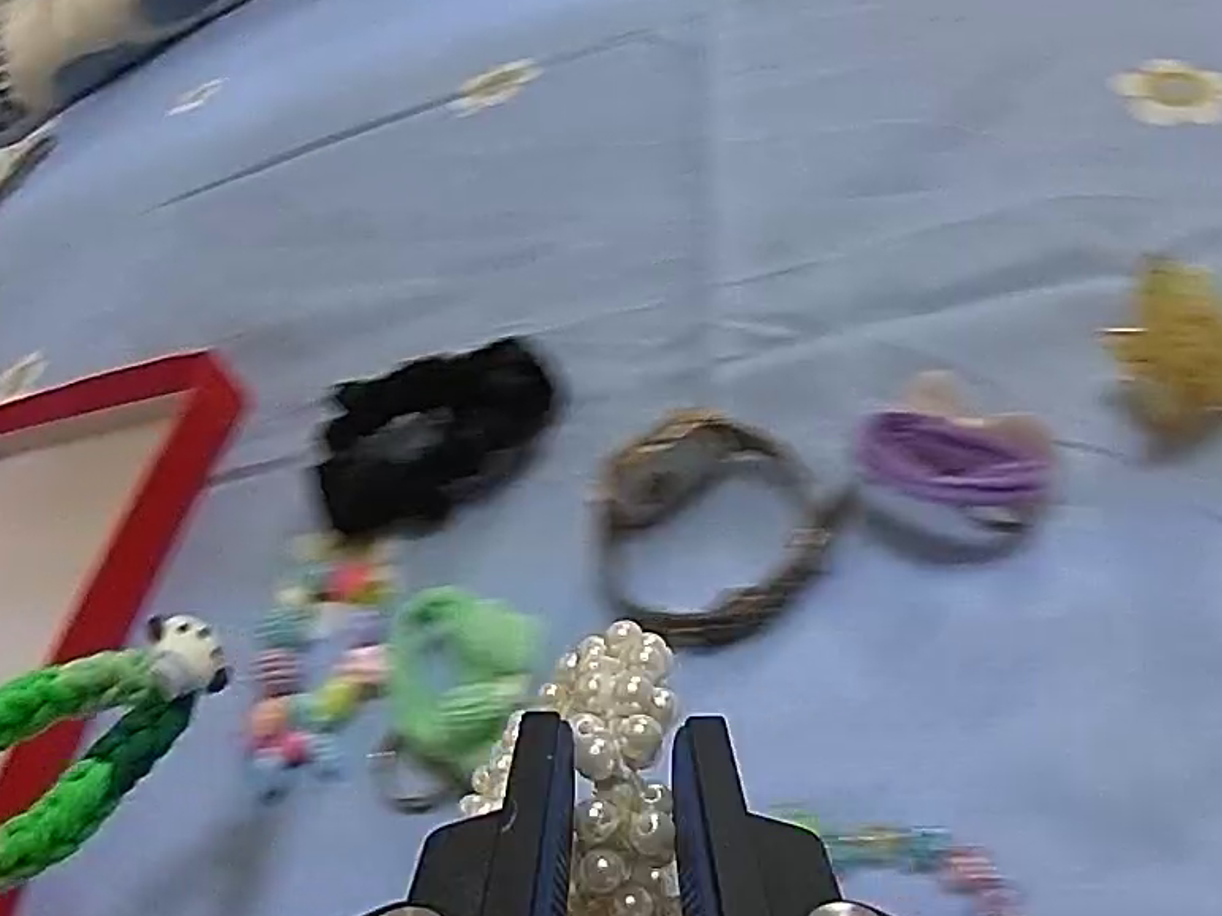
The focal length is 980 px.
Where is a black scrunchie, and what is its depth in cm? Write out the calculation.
Pixel: (428, 436)
Edges: (317, 478), (557, 396)
Span in pixels = sqrt((557 - 317)^2 + (478 - 396)^2) = 254 px
Physical span: about 7.9 cm
Depth = focal length * physical span / span in pixels = 980 * 7.9 / 254 = 30.5 cm
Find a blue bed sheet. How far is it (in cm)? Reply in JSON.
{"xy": [1159, 664], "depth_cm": 18.2}
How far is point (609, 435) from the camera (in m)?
0.289
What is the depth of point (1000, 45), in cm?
34.9
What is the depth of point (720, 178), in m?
0.353
